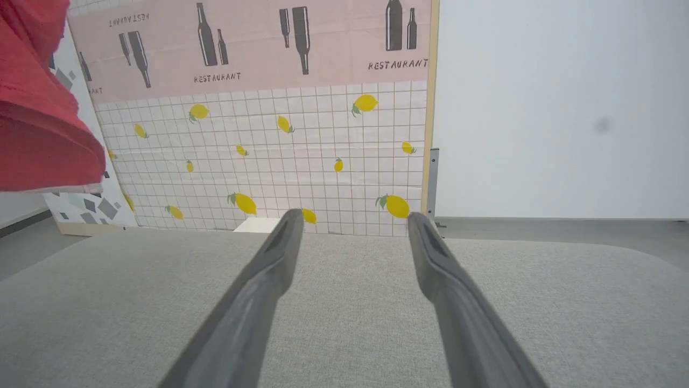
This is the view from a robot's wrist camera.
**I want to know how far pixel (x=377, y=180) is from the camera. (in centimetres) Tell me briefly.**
I'd estimate 89.9 centimetres.

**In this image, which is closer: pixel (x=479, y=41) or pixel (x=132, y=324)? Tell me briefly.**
pixel (x=132, y=324)

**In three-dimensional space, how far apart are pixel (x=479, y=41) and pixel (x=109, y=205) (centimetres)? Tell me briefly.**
Roughly 162.0 centimetres in a straight line.

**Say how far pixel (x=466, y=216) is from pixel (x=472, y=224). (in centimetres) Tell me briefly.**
The distance is about 4.7 centimetres.

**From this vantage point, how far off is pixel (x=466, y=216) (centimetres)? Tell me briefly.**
About 105.9 centimetres from the camera.

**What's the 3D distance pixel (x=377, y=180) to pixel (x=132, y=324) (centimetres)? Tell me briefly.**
I get 73.0 centimetres.

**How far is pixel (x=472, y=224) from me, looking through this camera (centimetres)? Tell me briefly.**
Estimated at 107.0 centimetres.

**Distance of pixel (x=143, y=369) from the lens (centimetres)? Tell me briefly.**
Maybe 23.4 centimetres.

